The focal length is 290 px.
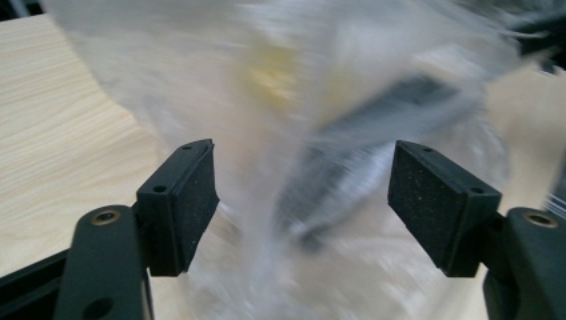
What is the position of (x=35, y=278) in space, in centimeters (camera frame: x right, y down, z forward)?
(-5.2, 2.5, 6.0)

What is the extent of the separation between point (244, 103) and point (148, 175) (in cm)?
12.0

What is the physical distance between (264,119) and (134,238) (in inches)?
9.05

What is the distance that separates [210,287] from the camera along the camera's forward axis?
0.177m

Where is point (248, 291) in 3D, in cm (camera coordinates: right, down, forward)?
(-2.1, 8.0, 17.7)

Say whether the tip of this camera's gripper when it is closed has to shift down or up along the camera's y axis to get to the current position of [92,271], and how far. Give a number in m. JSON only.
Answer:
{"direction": "down", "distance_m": 0.019}

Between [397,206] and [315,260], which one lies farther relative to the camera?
[315,260]

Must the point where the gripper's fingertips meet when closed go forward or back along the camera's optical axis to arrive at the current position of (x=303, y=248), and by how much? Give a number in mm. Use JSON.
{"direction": "forward", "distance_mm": 87}

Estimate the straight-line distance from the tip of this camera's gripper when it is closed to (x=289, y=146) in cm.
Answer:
15.2

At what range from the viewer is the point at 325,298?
179mm

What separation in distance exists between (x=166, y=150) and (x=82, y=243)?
7.84 inches

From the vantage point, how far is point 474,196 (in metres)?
0.070

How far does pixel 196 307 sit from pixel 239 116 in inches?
6.83

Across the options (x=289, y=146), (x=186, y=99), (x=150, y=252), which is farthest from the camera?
(x=186, y=99)

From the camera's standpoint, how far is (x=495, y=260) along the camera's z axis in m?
0.068

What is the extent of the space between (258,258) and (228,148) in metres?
0.103

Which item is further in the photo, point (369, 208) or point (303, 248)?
point (369, 208)

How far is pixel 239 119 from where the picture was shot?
0.282m

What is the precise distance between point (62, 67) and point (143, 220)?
342 millimetres

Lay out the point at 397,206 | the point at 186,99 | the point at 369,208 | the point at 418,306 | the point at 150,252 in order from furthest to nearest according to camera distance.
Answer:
1. the point at 186,99
2. the point at 369,208
3. the point at 418,306
4. the point at 397,206
5. the point at 150,252

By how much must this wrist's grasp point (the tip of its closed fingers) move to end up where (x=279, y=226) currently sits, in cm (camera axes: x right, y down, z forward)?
(-1.2, 4.5, 9.7)

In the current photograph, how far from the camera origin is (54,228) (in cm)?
19.3

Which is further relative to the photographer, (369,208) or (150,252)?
(369,208)

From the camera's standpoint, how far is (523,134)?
308 millimetres

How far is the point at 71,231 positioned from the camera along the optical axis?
0.633 feet

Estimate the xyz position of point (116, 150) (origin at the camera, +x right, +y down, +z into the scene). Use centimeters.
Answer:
(-14.1, -0.9, 24.4)

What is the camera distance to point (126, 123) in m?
0.267
